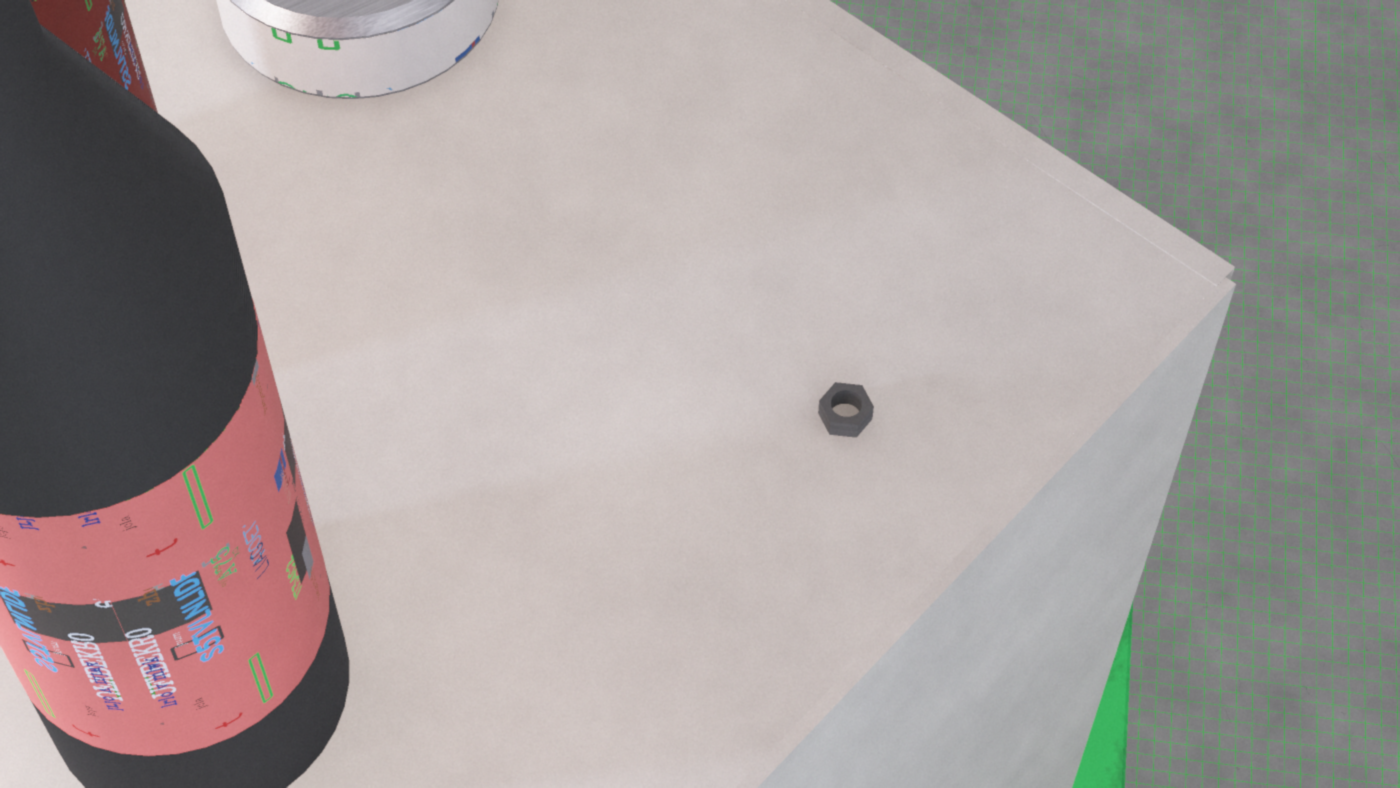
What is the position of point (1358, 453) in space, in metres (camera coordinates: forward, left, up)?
(2.168, -0.596, -0.054)

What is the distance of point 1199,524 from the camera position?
2128 mm

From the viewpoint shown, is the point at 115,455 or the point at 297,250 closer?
the point at 115,455

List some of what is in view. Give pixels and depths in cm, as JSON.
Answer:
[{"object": "nut", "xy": [845, 397], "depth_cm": 64.8}]

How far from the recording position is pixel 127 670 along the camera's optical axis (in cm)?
51.5

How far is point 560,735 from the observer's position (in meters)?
0.598

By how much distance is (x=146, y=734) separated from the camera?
542mm

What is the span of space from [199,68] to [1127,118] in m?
1.769

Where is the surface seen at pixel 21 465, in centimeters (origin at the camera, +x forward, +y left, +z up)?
(44.3, 12.5, -1.3)

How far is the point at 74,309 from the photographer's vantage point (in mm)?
421

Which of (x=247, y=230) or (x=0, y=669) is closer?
(x=0, y=669)

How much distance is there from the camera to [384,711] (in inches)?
23.67

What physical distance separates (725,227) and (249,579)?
218mm

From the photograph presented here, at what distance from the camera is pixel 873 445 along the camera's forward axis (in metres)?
0.644

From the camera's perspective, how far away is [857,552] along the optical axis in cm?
62.6

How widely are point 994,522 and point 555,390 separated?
0.124 meters

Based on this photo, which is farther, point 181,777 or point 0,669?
point 0,669

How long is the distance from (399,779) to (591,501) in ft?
0.300
